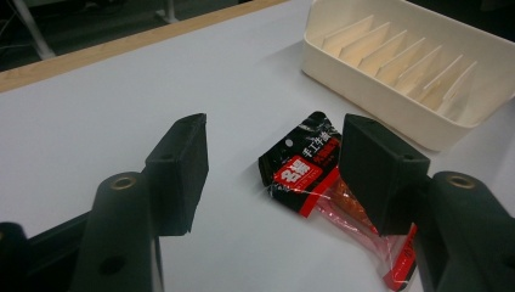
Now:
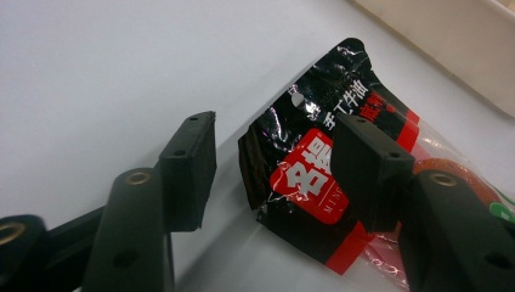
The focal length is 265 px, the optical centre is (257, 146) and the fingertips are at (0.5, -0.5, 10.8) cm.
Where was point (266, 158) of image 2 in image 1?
[271, 167]
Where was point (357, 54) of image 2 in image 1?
[322, 119]
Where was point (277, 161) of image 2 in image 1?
[277, 168]
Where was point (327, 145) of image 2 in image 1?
[303, 163]
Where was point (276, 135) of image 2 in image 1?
[277, 158]
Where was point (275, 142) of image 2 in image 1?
[276, 162]
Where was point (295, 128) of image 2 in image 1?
[287, 155]
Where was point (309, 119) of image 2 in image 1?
[294, 151]
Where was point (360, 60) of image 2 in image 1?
[324, 121]
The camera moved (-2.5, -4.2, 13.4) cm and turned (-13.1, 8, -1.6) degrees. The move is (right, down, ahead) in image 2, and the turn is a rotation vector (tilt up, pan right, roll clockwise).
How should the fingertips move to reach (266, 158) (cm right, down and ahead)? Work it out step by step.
Match in image 1: (271, 167)
Lens distortion: small
Without the rotation = (271, 167) rotated by (13.1, -8, 1.6) degrees = (234, 106)
Parallax in y = 106 - 158 = -52 px
Pixels from centre = 106 - 146 = -40 px
Depth = (focal length * move down - pixels from centre * move ahead) / parallax = (265 * (-4.2) - (-40) * 13.4) / (-52) = (-1113 - (-536)) / (-52) = -577 / (-52) = 11.1 cm
Right of the camera = (x - centre x) * depth / focal length = (266 - 257) * 11.1 / 265 = 0.4 cm
Down from the camera = (y - centre y) * depth / focal length = (158 - 146) * 11.1 / 265 = 0.5 cm
Offset = (right, down, depth) - fingertips = (0.4, 0.5, 11.1) - (0.5, -0.5, 10.8) = (-0.1, 1.0, 0.3) cm
Is that point where the fingertips would close? maybe
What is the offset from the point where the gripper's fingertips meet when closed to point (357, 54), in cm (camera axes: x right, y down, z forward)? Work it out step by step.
Match in image 1: (322, 119)
Lens distortion: small
Without the rotation = (322, 119) rotated by (13.1, -8, 1.6) degrees = (288, 58)
Parallax in x = 288 - 357 = -69 px
Pixels from centre = 288 - 257 = 31 px
Depth = (focal length * move right - pixels from centre * move ahead) / parallax = (265 * (-2.5) - 31 * 13.4) / (-69) = (-662.5 - 415.4) / (-69) = -1077.9 / (-69) = 15.6 cm
Right of the camera = (x - centre x) * depth / focal length = (357 - 257) * 15.6 / 265 = 5.9 cm
Down from the camera = (y - centre y) * depth / focal length = (54 - 146) * 15.6 / 265 = -5.4 cm
Offset = (right, down, depth) - fingertips = (5.9, -5.4, 15.6) - (0.5, -0.5, 10.8) = (5.4, -4.9, 4.8) cm
Is that point where the fingertips would close? no
